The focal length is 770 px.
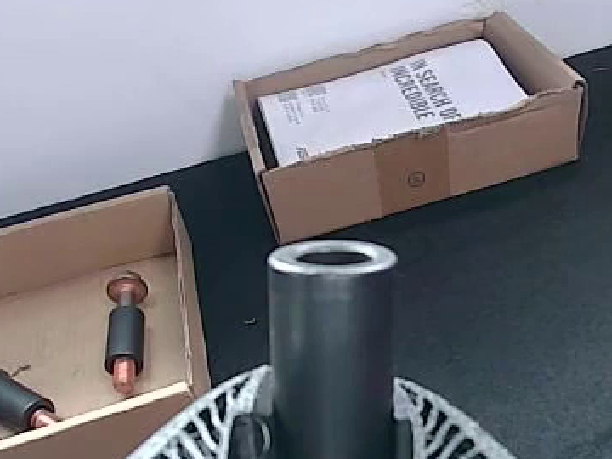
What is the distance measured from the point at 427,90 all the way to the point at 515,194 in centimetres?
9.2

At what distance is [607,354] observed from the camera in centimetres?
33.2

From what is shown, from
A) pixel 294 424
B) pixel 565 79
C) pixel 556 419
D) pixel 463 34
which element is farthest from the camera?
pixel 463 34

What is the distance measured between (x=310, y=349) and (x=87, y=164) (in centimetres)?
45.1

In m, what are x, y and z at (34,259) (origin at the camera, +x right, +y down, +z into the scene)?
(-0.155, 0.017, 0.453)

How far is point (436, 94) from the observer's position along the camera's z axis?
47.3cm

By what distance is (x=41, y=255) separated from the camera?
1.487 feet

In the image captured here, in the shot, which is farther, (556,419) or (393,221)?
(393,221)

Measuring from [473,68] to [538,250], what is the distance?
0.147 m

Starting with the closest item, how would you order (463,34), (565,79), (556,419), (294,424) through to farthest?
(294,424) → (556,419) → (565,79) → (463,34)

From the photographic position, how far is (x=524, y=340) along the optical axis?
350mm

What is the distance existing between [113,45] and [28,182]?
11.4 cm

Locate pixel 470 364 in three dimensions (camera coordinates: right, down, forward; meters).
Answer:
(0.075, 0.062, 0.347)

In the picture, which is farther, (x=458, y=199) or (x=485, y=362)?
(x=458, y=199)

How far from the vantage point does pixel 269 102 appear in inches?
20.00

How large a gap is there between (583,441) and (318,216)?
0.641 feet

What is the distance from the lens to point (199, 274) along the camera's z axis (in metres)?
0.447

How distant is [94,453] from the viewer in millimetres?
335

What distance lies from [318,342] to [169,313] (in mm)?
317

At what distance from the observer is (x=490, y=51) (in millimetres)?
496

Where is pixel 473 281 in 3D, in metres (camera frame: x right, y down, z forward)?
(0.085, 0.026, 0.387)

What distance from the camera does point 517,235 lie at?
40.6cm

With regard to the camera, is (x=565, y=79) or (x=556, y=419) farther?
(x=565, y=79)
